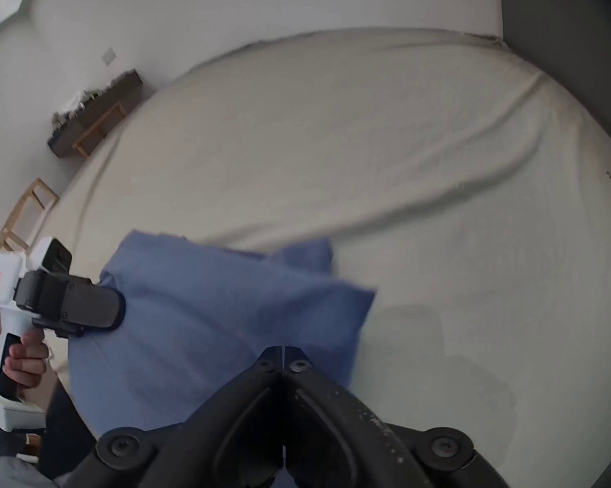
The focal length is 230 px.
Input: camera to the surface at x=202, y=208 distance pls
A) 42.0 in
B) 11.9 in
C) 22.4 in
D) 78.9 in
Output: B
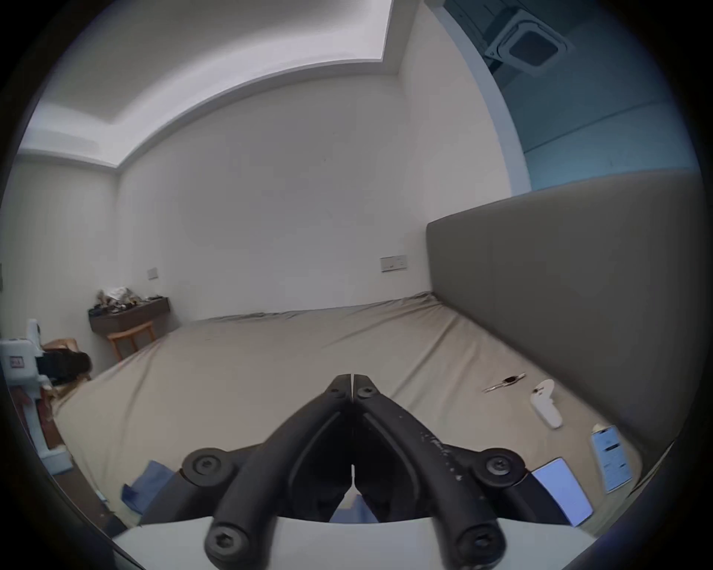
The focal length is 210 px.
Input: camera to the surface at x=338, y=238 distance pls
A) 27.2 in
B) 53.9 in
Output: B
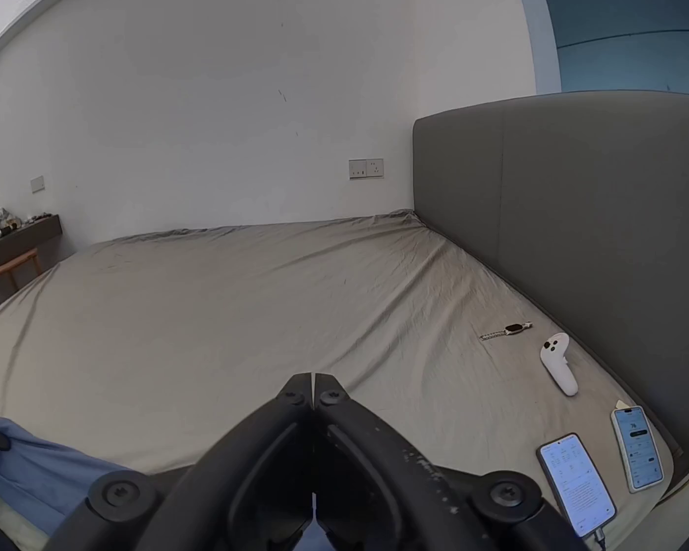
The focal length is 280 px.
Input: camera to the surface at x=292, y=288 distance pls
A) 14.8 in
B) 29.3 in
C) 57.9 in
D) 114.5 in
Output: B
